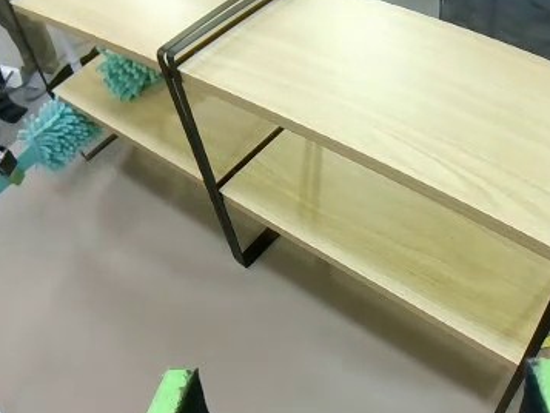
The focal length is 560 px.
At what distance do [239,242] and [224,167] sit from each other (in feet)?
0.390

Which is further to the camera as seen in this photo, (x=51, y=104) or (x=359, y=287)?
(x=51, y=104)

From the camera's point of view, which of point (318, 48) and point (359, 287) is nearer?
point (318, 48)

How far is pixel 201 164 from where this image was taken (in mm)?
629

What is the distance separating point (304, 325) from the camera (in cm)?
70.9

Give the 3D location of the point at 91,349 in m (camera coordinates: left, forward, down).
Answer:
(0.263, 0.740, 0.196)

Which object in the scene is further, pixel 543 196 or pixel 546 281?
pixel 546 281

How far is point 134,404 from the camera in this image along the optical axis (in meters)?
0.677

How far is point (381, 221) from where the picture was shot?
59.9cm

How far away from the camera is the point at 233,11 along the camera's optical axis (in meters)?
0.553

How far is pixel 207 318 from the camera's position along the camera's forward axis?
29.20 inches

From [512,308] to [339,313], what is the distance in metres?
0.260

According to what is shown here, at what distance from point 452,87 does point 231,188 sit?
0.305 m

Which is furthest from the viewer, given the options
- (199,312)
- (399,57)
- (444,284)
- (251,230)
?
(251,230)

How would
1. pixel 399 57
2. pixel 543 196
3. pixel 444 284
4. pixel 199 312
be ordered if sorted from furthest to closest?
1. pixel 199 312
2. pixel 444 284
3. pixel 399 57
4. pixel 543 196

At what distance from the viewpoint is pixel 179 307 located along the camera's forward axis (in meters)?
0.761

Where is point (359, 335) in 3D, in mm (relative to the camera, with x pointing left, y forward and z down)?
(-106, 687, 164)

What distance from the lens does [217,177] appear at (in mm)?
678

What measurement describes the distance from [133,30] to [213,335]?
0.398 m

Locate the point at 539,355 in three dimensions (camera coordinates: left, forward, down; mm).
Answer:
(-326, 616, 184)

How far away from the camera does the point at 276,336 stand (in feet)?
2.322

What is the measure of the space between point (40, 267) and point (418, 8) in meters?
2.310

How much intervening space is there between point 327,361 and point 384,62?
0.375 m
